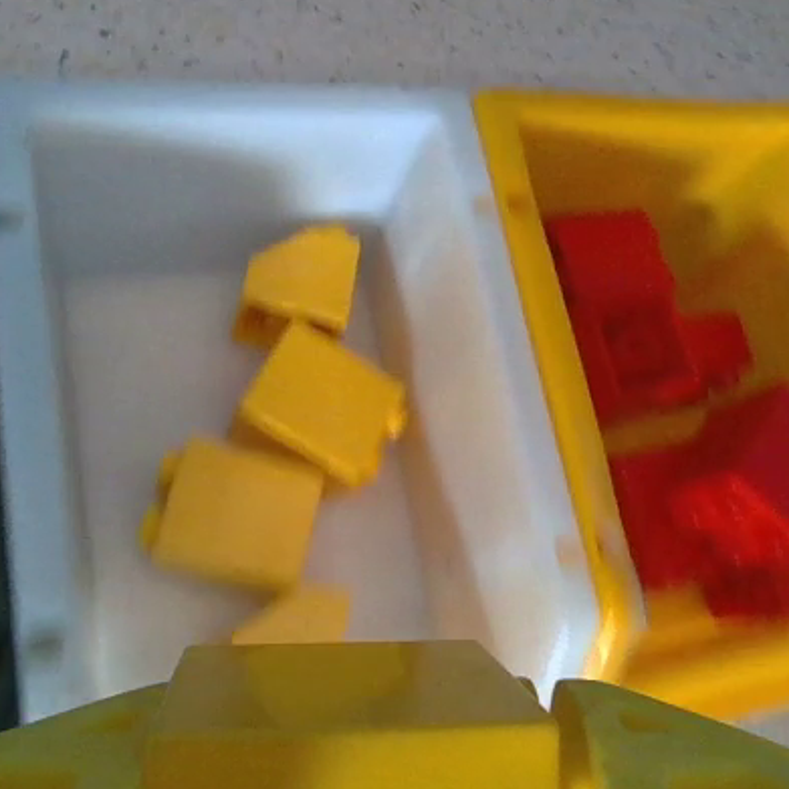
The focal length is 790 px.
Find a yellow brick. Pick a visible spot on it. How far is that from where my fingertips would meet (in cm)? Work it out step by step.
Where the fingertips would meet: pixel (371, 725), depth: about 9.3 cm
Yellow brick: pixel (233, 517), depth: about 20.5 cm
Ahead = object depth - fingertip depth = 20.5 - 9.3 = 11.2 cm
Right of the fingertips: about -3.5 cm
Down from the fingertips: about -1.3 cm
Straight-line distance = sqrt(ahead^2 + right^2 + down^2) = sqrt(11.2^2 + (-3.5)^2 + (-1.3)^2) = 11.8 cm
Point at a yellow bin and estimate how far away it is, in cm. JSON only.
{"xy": [739, 184], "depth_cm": 25.6}
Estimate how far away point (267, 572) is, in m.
0.203
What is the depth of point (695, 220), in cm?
27.7
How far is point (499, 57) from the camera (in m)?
0.319
